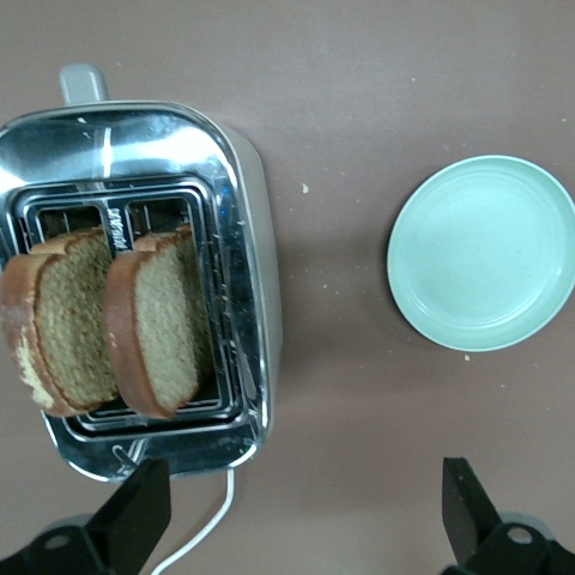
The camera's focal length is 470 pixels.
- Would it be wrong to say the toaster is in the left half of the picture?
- No.
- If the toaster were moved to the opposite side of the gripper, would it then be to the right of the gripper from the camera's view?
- Yes.
